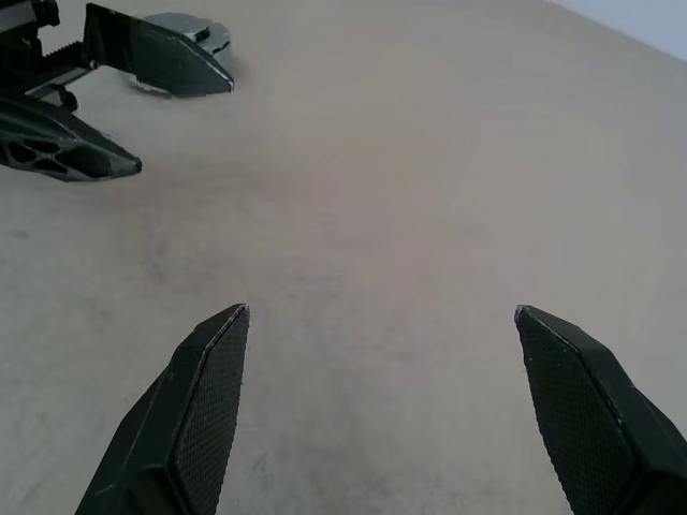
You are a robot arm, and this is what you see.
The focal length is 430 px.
The spot at pixel [158, 433] — depth?
[a] 1.5cm
[b] 6.5cm
[c] 4.0cm
[d] 2.4cm

[b] 6.5cm

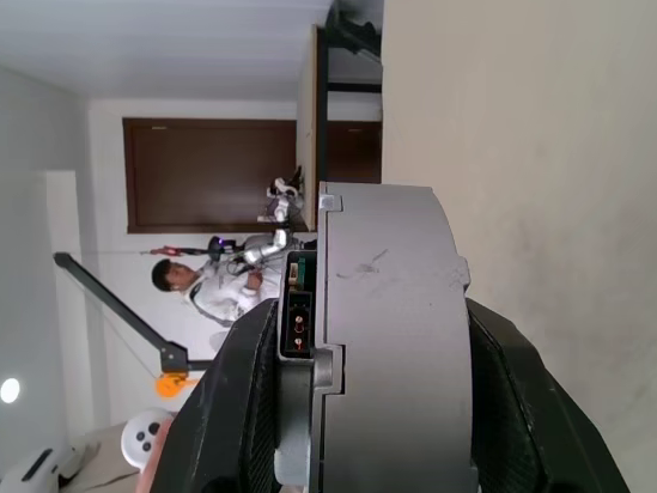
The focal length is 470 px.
The spot at pixel [539, 208] — depth?
[a] 25.5cm
[b] 15.4cm

[a] 25.5cm

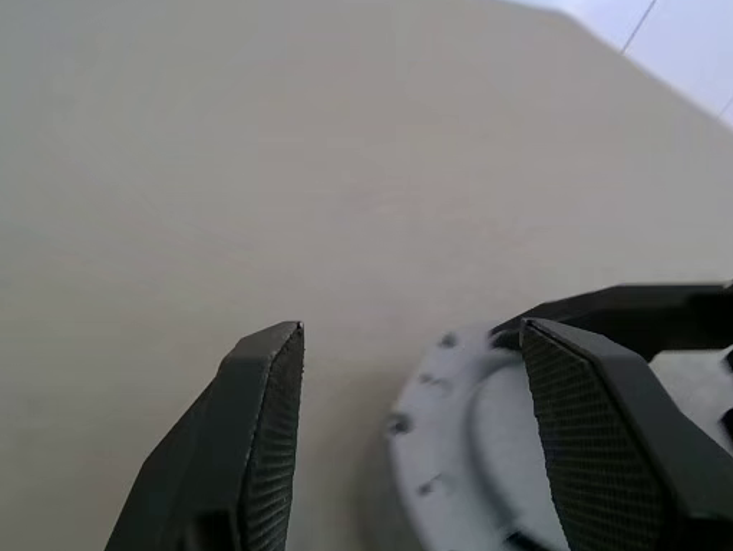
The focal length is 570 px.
The spot at pixel [590, 359] — depth?
[a] 7.8cm
[b] 12.6cm

[a] 7.8cm

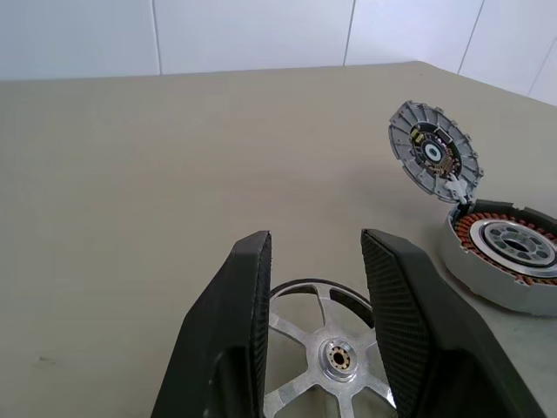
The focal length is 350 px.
The spot at pixel [232, 251] — depth?
[a] 14.3cm
[b] 8.3cm

[b] 8.3cm

